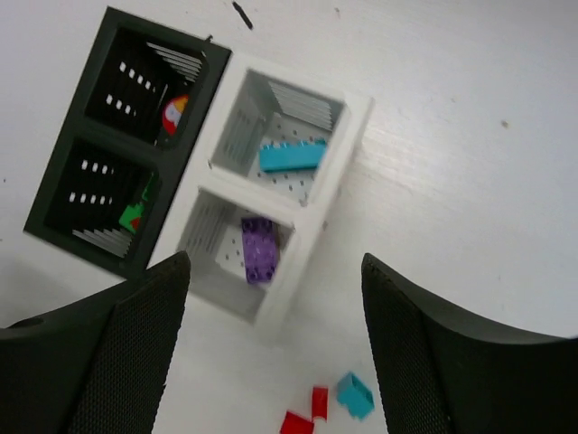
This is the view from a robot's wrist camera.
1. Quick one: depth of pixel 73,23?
That's 0.417 metres.
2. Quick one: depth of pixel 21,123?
That's 0.426 metres.
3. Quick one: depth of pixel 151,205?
That's 0.260 metres.
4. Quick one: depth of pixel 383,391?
That's 0.114 metres.
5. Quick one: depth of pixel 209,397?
That's 0.388 metres.
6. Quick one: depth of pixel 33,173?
That's 0.423 metres.
